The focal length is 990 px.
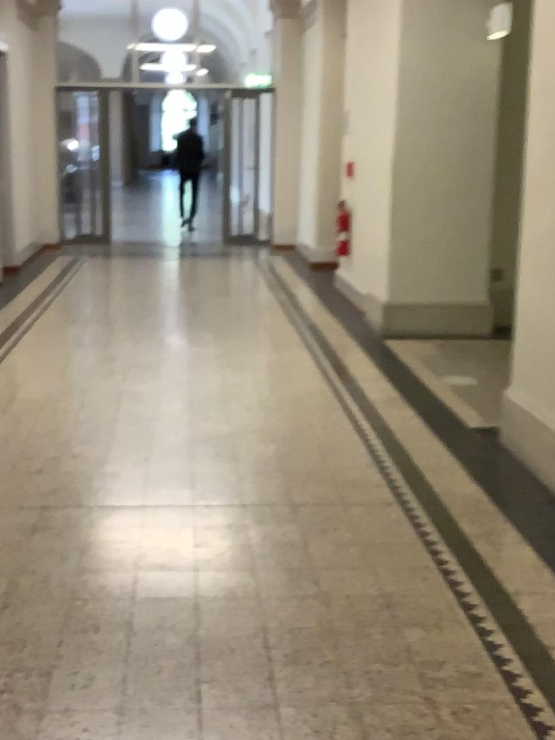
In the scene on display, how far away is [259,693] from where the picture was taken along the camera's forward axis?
264cm

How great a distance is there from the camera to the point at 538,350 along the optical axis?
444 cm

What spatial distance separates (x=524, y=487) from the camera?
4.17m

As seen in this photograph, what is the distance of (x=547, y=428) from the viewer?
428 centimetres

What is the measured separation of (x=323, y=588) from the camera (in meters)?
3.25

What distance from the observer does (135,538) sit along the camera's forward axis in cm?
360

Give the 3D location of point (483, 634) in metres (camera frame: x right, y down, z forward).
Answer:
(0.60, 0.77, 2.99)

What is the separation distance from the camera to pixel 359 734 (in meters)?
2.48

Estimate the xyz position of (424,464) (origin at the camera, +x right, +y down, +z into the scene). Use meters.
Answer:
(0.64, 0.41, 4.40)

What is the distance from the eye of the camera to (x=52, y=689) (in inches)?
103

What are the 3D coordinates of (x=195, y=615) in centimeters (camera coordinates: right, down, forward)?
(-25, 74, 304)

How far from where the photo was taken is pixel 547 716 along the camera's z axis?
8.52 feet
